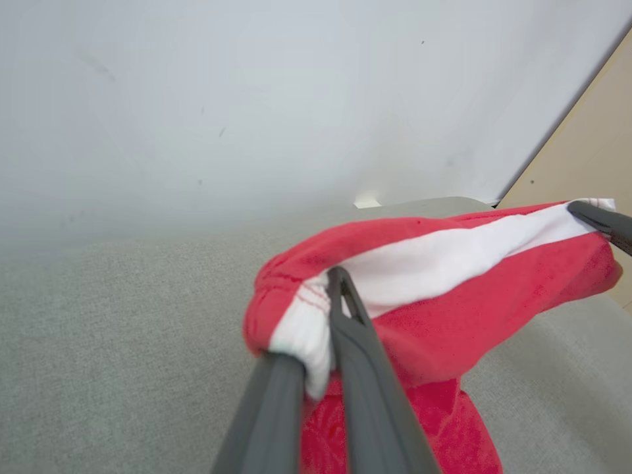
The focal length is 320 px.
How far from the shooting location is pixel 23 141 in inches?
14.91

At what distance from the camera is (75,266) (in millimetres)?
261

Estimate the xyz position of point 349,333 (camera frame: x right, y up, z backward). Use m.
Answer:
(0.008, -0.023, -0.075)

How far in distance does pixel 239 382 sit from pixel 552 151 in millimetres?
1468

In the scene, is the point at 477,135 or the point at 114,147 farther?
the point at 477,135

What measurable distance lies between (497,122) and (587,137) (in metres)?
0.454

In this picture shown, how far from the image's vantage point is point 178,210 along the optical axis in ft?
1.831

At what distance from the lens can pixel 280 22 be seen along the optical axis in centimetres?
47.4

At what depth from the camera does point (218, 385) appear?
207mm

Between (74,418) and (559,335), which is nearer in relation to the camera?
(74,418)

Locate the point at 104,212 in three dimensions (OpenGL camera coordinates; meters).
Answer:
(-0.324, 0.037, -0.485)

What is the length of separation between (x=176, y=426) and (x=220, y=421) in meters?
0.025

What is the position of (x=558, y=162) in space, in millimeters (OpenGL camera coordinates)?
(928, 286, -1221)

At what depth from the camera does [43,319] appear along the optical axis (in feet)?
0.703

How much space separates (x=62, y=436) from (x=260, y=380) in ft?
0.585

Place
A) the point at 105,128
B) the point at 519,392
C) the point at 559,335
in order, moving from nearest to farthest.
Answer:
the point at 519,392
the point at 559,335
the point at 105,128

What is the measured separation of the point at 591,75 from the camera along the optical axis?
1.135 metres

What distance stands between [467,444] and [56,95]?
21.59 inches

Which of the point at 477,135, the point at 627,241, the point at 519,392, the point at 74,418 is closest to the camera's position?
the point at 74,418

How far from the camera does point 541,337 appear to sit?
358 millimetres

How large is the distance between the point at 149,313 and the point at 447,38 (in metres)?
0.754

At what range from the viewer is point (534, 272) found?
0.192m

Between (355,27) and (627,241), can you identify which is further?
(355,27)
